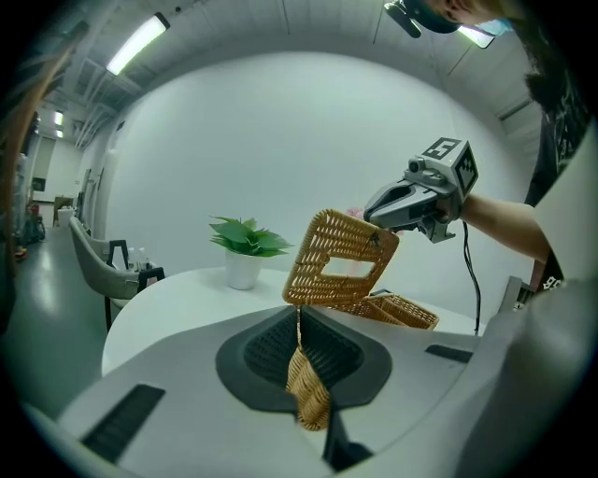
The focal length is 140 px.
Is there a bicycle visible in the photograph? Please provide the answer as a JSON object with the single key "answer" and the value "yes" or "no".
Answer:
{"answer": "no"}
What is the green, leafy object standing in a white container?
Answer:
A potted plant
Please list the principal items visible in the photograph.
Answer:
Potted plant, woven basket, table, chair, hand-held gripper, ceiling lights
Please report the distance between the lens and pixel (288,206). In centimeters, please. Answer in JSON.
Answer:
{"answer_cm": 60.5}
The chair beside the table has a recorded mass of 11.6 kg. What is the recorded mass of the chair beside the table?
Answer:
The recorded mass of the chair is 11.6 kg.
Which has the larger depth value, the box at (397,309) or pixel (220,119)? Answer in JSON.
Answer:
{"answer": "pixel (220,119)"}
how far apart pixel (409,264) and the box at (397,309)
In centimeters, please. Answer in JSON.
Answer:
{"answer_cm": 44.9}
